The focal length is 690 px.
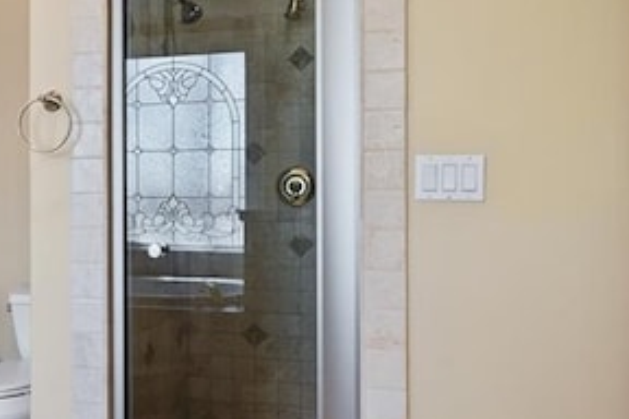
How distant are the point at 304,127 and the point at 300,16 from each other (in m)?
0.30

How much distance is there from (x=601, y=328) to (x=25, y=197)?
2.47 m

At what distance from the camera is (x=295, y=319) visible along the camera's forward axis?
1.92 metres

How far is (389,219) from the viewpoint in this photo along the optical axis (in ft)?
5.71

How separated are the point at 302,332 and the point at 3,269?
6.16 feet

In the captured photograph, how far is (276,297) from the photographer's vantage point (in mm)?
1986

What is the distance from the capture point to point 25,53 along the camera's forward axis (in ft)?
10.3

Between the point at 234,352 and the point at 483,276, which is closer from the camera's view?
the point at 483,276

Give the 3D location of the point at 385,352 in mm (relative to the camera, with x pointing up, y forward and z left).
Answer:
(-351, 1745, -163)

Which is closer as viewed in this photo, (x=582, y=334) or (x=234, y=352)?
(x=582, y=334)

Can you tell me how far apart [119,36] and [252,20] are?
376 mm

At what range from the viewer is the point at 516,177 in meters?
1.73

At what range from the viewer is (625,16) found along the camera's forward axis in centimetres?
170

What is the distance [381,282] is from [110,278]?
73 cm

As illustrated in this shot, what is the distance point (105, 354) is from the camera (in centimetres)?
183

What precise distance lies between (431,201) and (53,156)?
3.38 ft

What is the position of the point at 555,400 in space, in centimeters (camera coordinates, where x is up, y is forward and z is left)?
(-44, 172, -54)

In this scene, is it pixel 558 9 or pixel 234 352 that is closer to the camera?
pixel 558 9

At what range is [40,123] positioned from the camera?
1869 millimetres

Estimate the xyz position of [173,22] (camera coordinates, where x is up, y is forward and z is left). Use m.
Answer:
(0.54, 1.97, 0.41)

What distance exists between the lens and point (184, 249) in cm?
203
